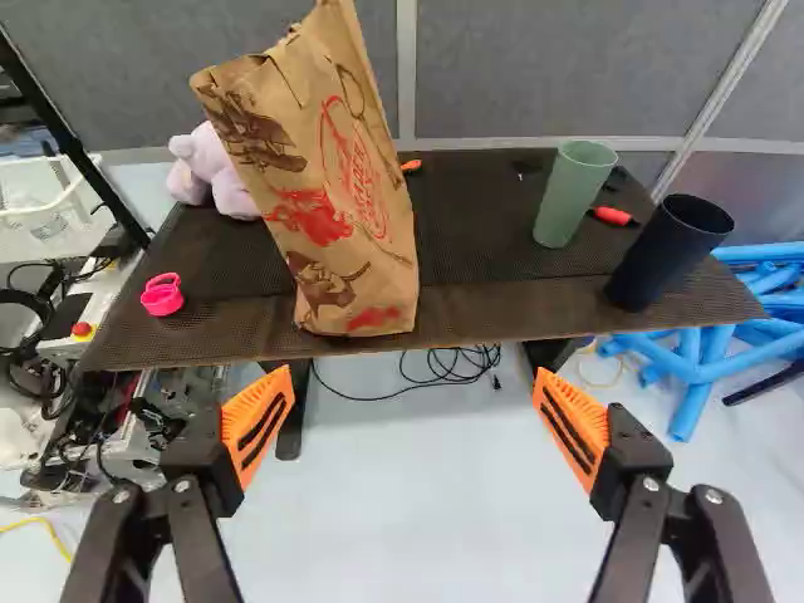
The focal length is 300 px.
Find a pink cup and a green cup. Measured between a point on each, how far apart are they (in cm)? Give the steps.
Pink cup: pixel (160, 298), depth ~ 45.9 cm
Green cup: pixel (582, 168), depth ~ 45.6 cm
Gap in the image plane ~ 68.1 cm
Depth gap = 45.9 - 45.6 = 0.3 cm
Distance = sqrt(gap in the image plane**2 + depth gap**2) = sqrt(68.1**2 + 0.3**2) = 68.1 cm
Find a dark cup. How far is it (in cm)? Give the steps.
Location: (680, 248)
Opposite edges: (643, 231), (685, 273)
Apparent size = sqrt((685 - 643)**2 + (273 - 231)**2) = 59 px
Actual size ~ 8.4 cm
Depth = focal length * actual size / apparent size = 300 * 8.4 / 59 = 42.7 cm
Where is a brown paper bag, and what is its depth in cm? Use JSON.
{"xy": [294, 109], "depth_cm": 27.2}
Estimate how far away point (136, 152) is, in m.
0.797
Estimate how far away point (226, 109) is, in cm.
19.7
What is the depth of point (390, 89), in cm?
75.2
